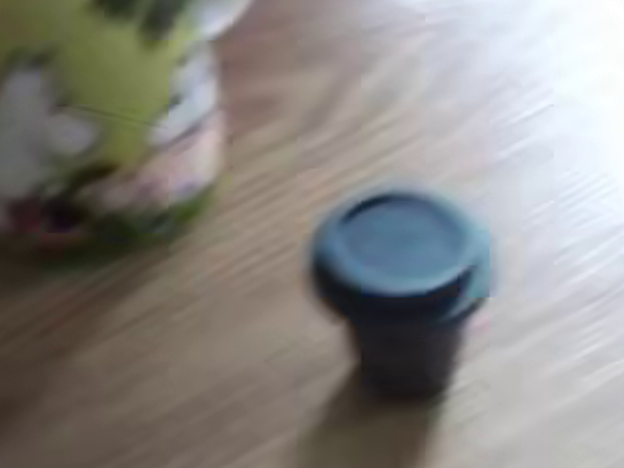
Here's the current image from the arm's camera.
Q: depth of point [239, 49]
Use inches. Answer in JSON.
A: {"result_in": 11.3}
Q: Which is at a greater distance from the camera, point [87, 376] or point [602, 127]? Answer in JSON.
A: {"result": "point [602, 127]"}
Q: Guess how far point [456, 65] is from the lens. Use inches. Answer in JSON.
A: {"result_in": 10.8}
Q: How far does point [37, 348] lie from the point of view of this shot in inches? Answer in JSON.
A: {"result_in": 8.5}
